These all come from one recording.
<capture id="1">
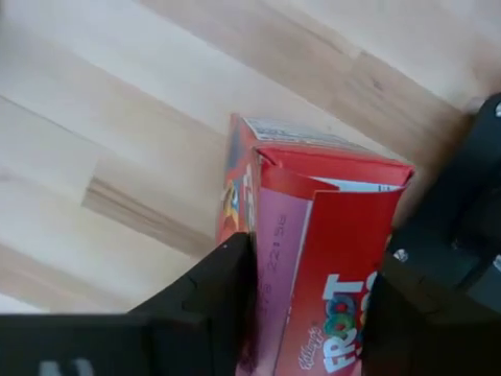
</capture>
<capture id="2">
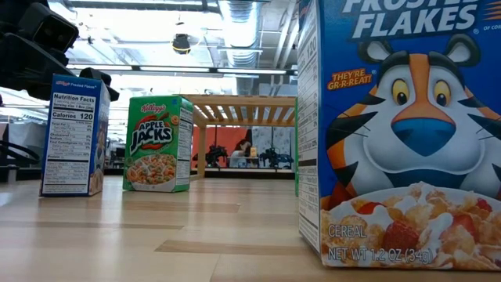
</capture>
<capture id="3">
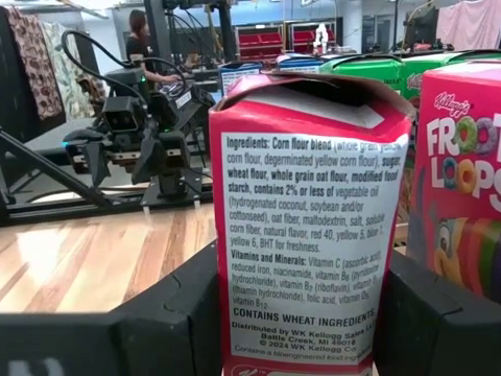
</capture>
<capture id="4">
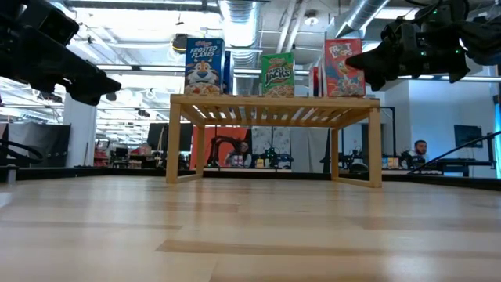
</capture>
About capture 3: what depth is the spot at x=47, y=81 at The spot at x=47, y=81 appears at a camera distance of 349.0 cm.
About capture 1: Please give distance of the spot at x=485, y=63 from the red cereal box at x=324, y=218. Going straight from the spot at x=485, y=63 to the red cereal box at x=324, y=218 covers 21.0 cm.
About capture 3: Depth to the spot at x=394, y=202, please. The estimated depth of the spot at x=394, y=202 from the camera is 6.7 cm.
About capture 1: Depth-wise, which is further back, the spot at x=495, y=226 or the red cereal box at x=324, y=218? For the spot at x=495, y=226 versus the red cereal box at x=324, y=218, the deeper object is the spot at x=495, y=226.
